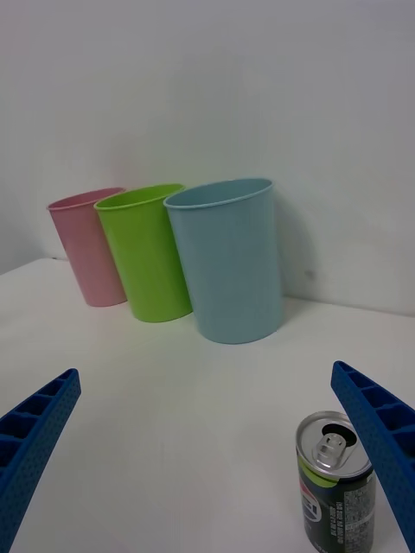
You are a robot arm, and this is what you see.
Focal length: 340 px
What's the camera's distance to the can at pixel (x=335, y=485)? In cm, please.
21.4
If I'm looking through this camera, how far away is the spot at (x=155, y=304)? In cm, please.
60.9
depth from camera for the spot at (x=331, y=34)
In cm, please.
42.3
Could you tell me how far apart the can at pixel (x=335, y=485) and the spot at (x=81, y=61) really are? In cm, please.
81.3
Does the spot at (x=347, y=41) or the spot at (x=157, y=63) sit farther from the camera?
spot at (x=157, y=63)
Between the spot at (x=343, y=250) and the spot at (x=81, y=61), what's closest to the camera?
spot at (x=343, y=250)
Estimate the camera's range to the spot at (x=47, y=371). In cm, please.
54.6
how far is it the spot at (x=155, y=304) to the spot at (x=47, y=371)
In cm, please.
20.7
